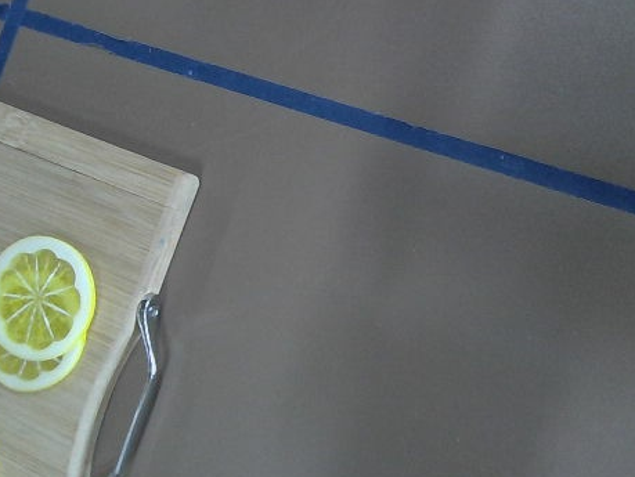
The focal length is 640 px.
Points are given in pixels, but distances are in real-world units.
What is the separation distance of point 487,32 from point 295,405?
0.644ft

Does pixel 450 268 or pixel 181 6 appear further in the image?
pixel 181 6

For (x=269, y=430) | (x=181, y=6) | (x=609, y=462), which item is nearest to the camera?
(x=609, y=462)

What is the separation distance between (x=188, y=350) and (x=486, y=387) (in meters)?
0.143

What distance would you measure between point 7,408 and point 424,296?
21.0 cm

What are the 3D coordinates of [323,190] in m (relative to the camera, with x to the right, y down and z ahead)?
(0.003, -0.023, 0.307)

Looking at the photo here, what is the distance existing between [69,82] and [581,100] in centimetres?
26.0

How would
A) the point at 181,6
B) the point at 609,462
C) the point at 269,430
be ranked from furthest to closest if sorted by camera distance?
the point at 181,6 → the point at 269,430 → the point at 609,462

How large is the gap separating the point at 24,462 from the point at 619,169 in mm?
310

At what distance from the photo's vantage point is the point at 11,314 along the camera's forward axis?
1.057 ft

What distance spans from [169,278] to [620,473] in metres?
0.224

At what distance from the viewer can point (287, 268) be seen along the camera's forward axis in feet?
1.017

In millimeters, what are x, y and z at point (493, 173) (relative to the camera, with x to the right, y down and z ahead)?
(80, -30, 285)

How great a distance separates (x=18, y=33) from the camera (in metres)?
0.356

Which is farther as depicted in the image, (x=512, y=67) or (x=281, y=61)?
(x=281, y=61)

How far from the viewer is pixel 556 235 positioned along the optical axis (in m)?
0.277

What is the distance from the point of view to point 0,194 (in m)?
0.335

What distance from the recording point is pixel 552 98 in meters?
0.279

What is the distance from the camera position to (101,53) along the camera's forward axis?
0.341 m

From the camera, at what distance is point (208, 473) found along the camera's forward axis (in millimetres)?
316

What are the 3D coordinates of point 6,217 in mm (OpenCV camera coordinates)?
(-156, -11, 333)

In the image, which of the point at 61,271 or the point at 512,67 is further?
the point at 61,271

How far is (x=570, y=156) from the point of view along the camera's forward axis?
0.907 feet
